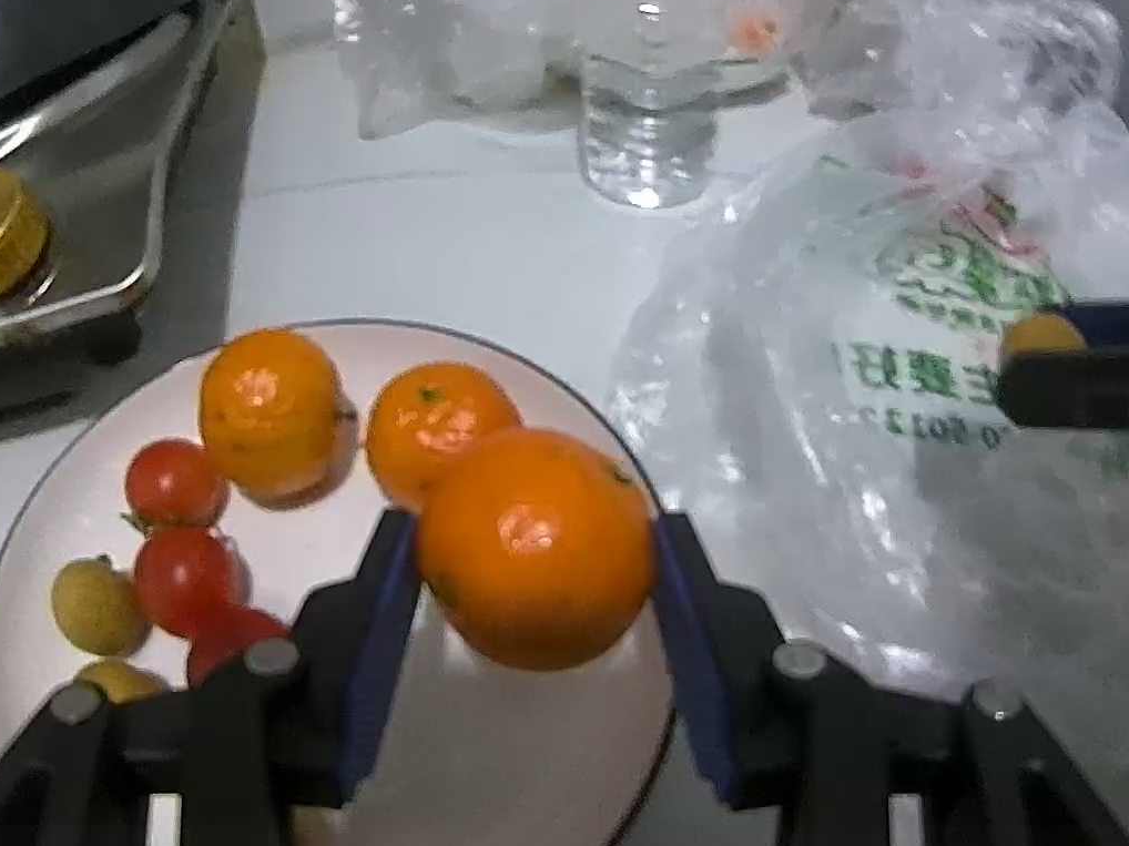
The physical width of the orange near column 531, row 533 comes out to 40 millimeters.
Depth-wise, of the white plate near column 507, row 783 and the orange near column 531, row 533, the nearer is the orange.
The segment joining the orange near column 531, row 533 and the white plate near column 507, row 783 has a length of 69 millimeters.
